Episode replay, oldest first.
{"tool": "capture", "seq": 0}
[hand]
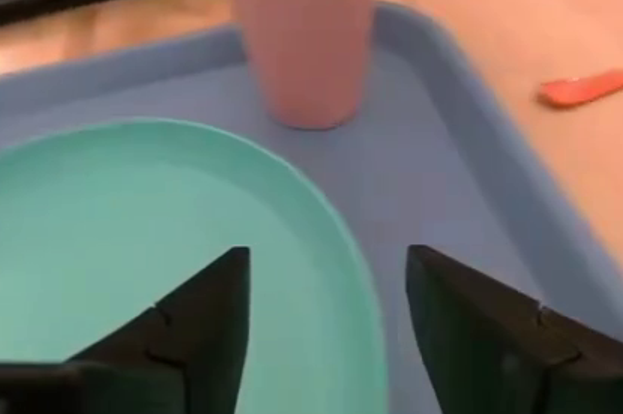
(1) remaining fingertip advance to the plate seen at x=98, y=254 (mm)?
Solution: ~110 millimetres
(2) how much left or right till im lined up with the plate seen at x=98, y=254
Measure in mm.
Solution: 99 millimetres left
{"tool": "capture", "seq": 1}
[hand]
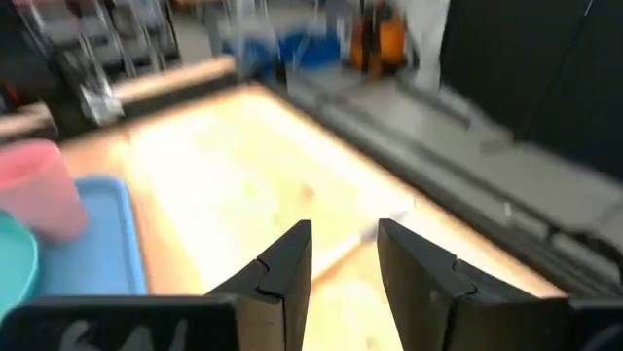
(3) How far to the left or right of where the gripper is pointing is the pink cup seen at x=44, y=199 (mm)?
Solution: 317 millimetres left
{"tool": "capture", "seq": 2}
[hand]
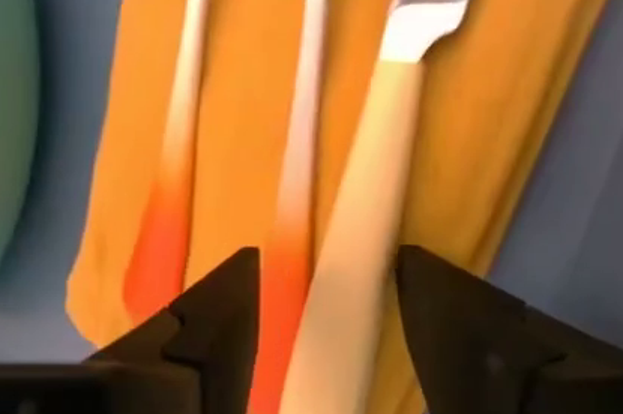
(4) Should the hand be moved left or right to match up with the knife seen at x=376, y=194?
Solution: right
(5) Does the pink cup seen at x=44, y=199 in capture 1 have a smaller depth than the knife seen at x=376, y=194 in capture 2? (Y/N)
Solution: N
